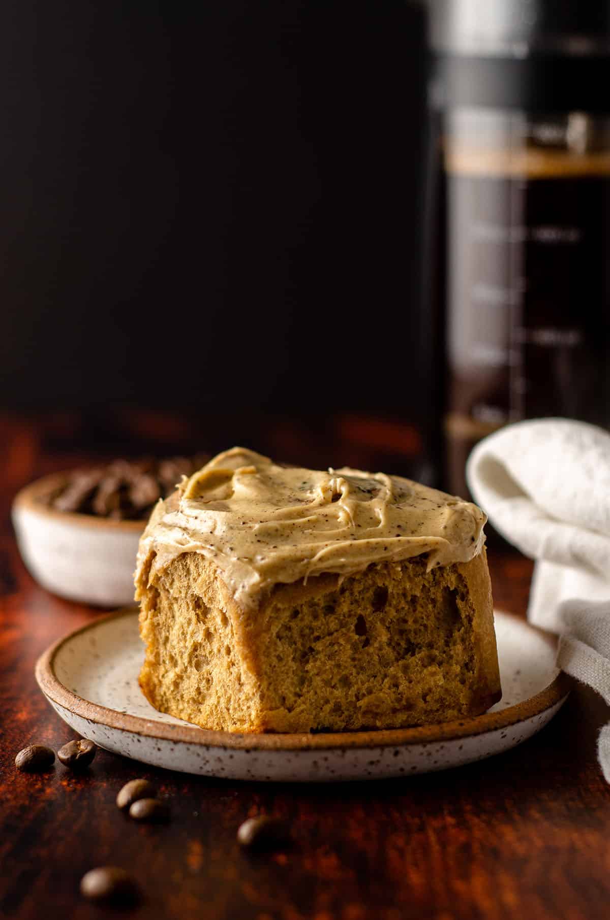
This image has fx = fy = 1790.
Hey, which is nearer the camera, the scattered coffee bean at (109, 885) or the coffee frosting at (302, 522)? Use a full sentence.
Comparing the scattered coffee bean at (109, 885) and the coffee frosting at (302, 522), the smaller distance from the camera belongs to the scattered coffee bean.
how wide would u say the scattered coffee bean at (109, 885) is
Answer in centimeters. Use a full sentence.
The span of the scattered coffee bean at (109, 885) from edge to edge is 0.8cm.
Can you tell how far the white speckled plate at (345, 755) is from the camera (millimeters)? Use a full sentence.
The white speckled plate at (345, 755) lies at roughly 463mm from the camera.
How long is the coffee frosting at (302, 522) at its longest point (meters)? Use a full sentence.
A ruler laid along the coffee frosting at (302, 522) would read about 0.094m.
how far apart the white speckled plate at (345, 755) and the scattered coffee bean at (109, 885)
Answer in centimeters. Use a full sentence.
The white speckled plate at (345, 755) and the scattered coffee bean at (109, 885) sit about 7.3cm from each other.
